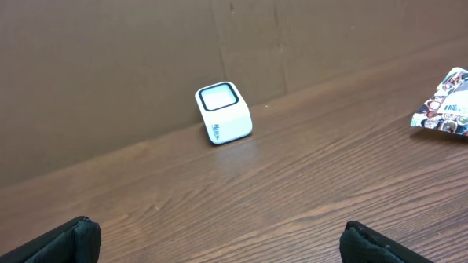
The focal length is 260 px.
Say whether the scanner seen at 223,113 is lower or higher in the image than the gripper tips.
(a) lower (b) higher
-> b
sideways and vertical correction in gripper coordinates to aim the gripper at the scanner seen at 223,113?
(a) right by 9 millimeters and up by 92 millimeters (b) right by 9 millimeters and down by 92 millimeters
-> b
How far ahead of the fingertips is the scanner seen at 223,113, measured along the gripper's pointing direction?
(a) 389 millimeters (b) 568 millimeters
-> a
